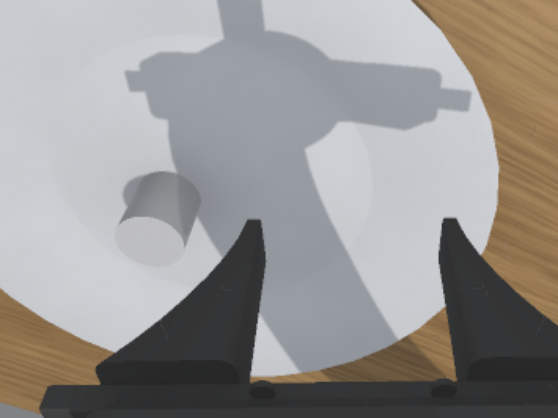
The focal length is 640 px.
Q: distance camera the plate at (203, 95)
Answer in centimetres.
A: 25.9
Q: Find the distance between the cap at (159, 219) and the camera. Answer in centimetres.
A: 26.5
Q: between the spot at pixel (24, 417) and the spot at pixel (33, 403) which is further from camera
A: spot at pixel (24, 417)
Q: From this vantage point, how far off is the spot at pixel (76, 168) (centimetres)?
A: 29.3
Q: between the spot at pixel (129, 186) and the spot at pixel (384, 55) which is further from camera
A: spot at pixel (129, 186)
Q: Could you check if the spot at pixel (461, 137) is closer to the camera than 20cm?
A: no
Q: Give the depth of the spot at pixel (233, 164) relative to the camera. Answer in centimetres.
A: 28.0
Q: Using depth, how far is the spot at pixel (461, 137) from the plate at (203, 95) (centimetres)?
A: 10.4
